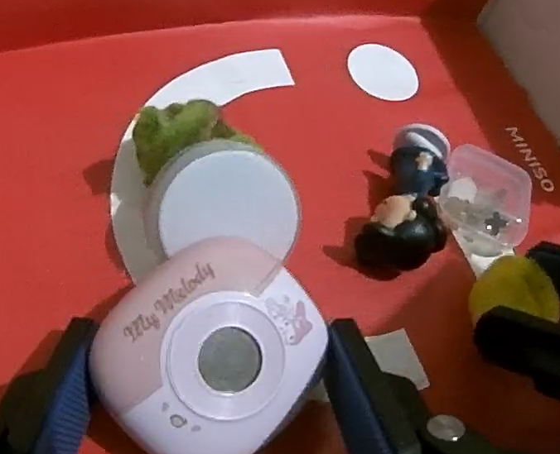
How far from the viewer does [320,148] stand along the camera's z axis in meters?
0.176

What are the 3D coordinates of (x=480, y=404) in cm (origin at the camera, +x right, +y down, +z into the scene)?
(6.1, 5.3, 13.8)

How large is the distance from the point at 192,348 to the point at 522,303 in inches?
3.99

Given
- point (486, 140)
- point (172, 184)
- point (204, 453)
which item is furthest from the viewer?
point (486, 140)

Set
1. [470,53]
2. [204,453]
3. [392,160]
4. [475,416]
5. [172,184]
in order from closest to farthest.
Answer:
[204,453], [172,184], [475,416], [392,160], [470,53]

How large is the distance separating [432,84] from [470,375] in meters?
0.125

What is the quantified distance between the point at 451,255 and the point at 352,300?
4.2 centimetres

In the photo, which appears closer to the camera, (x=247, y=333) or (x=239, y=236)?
(x=247, y=333)

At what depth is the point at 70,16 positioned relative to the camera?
162mm

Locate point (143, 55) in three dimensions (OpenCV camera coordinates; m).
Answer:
(-0.050, -0.064, 0.177)

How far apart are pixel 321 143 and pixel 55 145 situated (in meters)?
0.091

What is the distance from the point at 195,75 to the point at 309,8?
64mm

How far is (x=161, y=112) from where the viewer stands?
13.0 centimetres

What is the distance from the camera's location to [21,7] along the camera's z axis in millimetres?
151

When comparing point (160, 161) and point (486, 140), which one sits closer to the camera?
point (160, 161)

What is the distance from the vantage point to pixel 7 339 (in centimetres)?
11.6

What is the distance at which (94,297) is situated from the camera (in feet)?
0.422

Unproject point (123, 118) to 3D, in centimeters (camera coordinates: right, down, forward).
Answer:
(-5.2, -3.6, 16.1)

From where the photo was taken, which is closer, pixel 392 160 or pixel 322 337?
pixel 322 337

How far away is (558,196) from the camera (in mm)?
193

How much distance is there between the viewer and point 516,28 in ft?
0.729

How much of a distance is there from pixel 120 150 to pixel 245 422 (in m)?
0.097

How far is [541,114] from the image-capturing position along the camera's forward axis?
21.9 centimetres
